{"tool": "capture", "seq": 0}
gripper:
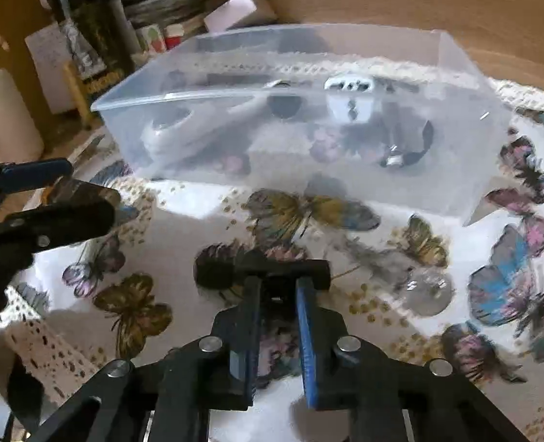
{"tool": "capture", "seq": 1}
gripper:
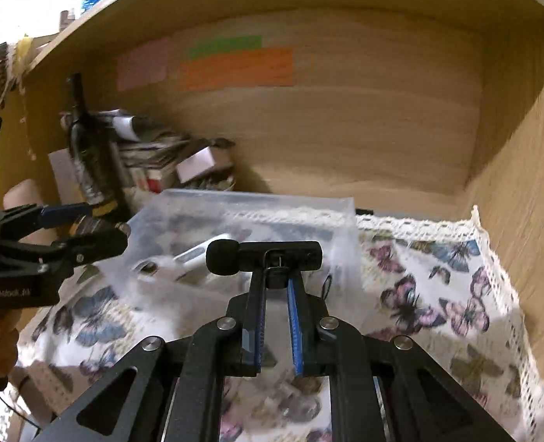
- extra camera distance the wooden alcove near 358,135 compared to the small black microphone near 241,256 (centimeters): 21.6
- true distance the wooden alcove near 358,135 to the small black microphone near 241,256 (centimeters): 30.7
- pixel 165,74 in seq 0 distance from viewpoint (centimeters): 24.3
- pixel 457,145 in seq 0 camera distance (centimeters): 12.2
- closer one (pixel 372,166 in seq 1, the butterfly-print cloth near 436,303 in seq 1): butterfly-print cloth near 436,303 in seq 1
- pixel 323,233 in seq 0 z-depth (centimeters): 16.4
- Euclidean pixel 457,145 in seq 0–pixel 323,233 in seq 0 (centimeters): 8.6
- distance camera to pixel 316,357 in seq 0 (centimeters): 7.5
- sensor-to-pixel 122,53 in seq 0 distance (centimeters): 30.2
